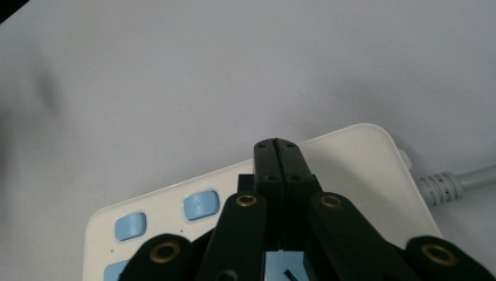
**Question:** Viewed from the camera, which direction does the power strip move if it trades places with the blue switch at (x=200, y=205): left or right?
**Answer:** left

**Question:** Starting at the power strip in the picture, which direction, right or left, leads horizontally to the blue switch?
**Answer:** left

